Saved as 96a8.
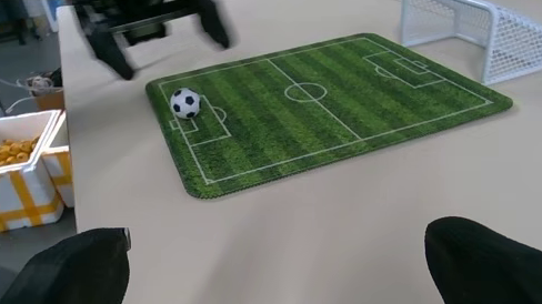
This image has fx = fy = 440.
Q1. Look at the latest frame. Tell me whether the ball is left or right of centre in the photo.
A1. left

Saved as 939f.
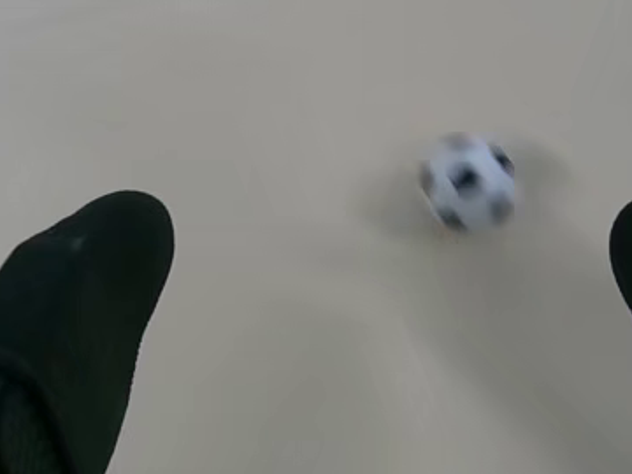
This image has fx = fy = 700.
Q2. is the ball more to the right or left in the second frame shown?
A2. right

